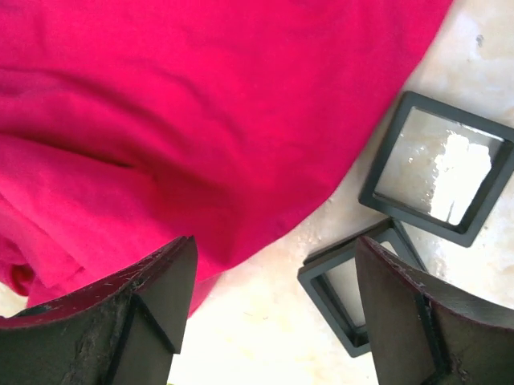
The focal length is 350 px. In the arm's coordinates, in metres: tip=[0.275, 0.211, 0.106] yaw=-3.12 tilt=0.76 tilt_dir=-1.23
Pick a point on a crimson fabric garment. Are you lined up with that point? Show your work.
Crimson fabric garment: pixel (155, 120)
Going straight down, the gripper lands at: (305, 212)
Gap right in the image ≈ -0.114 m
Gap up in the image ≈ 0.056 m
Image right, in the arm's axes = (cos(yaw), sin(yaw)) = (cos(-3.12), sin(-3.12)) = (-1.000, -0.022)
Image up, in the arm's axes = (-sin(yaw), cos(yaw)) = (0.022, -1.000)
Move = gap right × image right + gap up × image up = -0.114 × (-1.000, -0.022) + 0.056 × (0.022, -1.000) = (0.115, -0.053) m
Goal = tip + move = (0.275, 0.211) + (0.115, -0.053) = (0.390, 0.158) m
Length of the move = √(0.115² + (-0.053)²) = 0.127 m
Lined up (within 0.02 m)? 0.127 ≥ 0.02, so no
